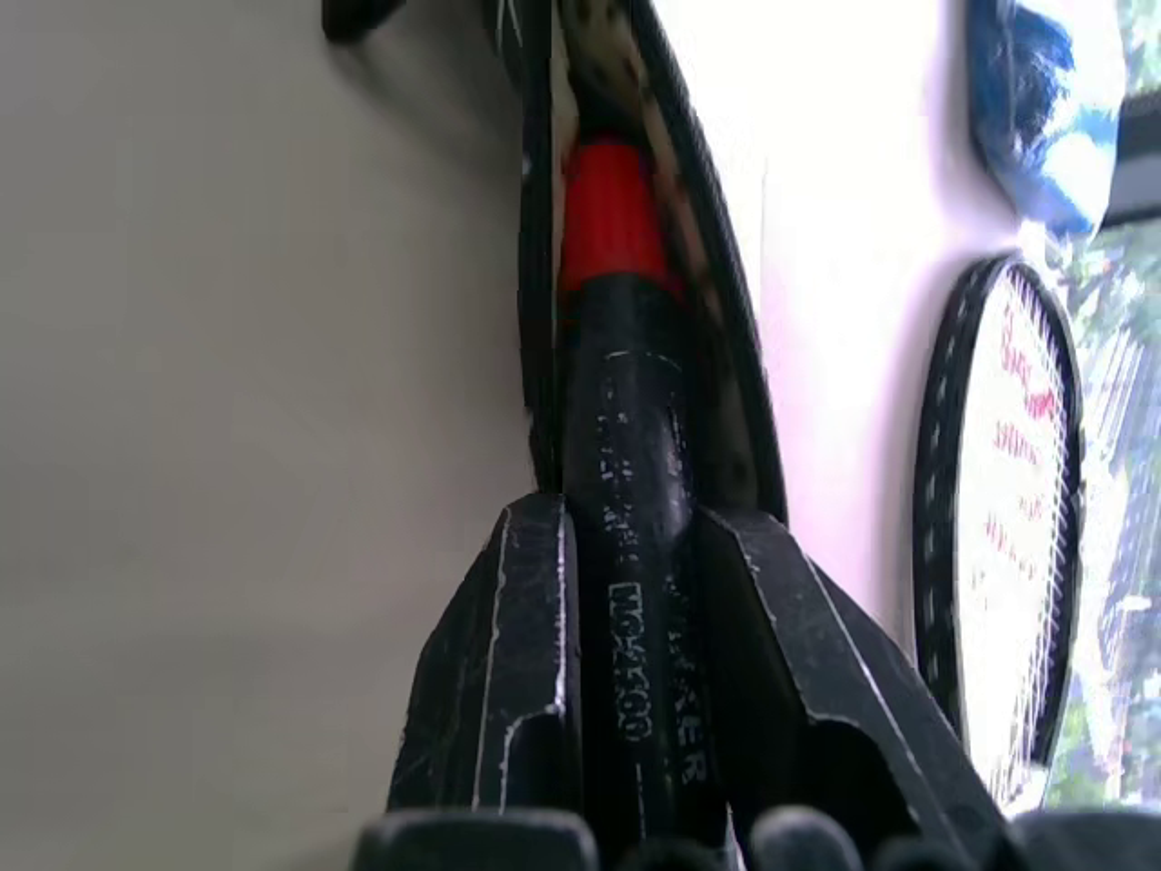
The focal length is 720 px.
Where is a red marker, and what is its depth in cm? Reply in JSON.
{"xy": [610, 236], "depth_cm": 10.5}
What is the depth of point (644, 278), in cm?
10.2
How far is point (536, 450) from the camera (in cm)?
10.8
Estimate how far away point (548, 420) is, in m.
0.106
